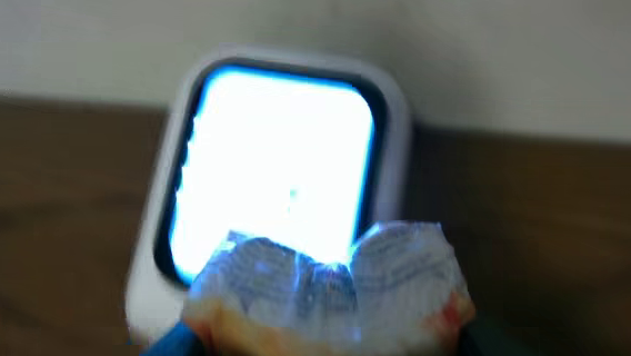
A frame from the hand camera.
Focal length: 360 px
Query: 13 centimeters: is the packet at <326, 294> farther than that from the camera? Write 1 for yes and 0 for no.
Result: 0
Query: quick check: the glowing scanner at <270, 160> or the point at <143, 22> closer to cam?
Result: glowing scanner at <270, 160>
Query: Distance of the point at <144, 177> from the lens? Measure in centimetres. Leave out the unit.
Result: 20.5
Query: what depth is the point at <148, 247> at
Measure in centimetres. Leave out the unit.
Result: 11.4
